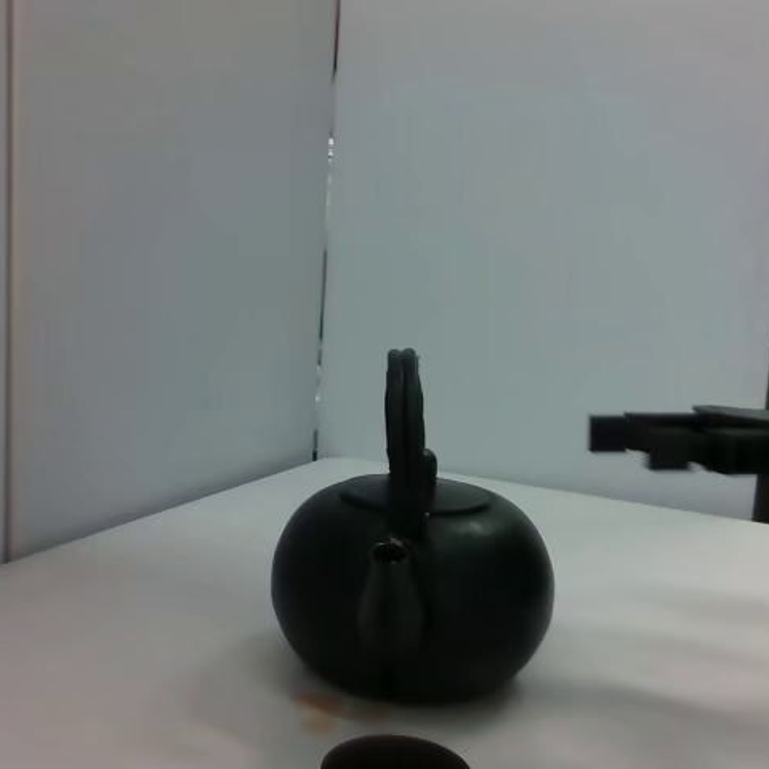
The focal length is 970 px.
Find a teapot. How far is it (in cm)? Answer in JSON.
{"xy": [414, 595], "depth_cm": 40.9}
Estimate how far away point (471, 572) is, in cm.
42.2
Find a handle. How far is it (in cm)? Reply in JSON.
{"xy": [404, 409], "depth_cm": 43.2}
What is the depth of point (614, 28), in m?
0.80
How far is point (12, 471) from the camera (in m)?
0.61
